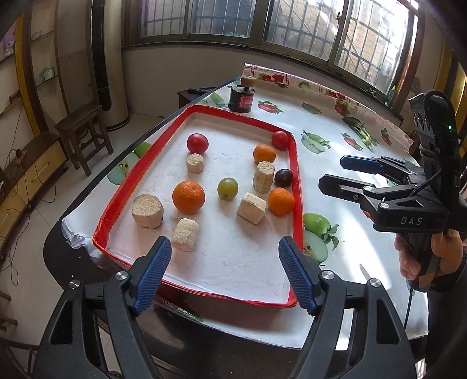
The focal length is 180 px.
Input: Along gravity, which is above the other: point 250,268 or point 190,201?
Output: Point 190,201
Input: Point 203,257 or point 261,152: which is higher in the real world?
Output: Point 261,152
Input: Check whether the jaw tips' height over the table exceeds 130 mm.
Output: No
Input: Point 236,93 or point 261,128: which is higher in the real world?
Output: Point 236,93
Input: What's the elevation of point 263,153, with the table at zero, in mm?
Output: ~26 mm
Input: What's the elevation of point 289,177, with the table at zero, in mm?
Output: ~18 mm
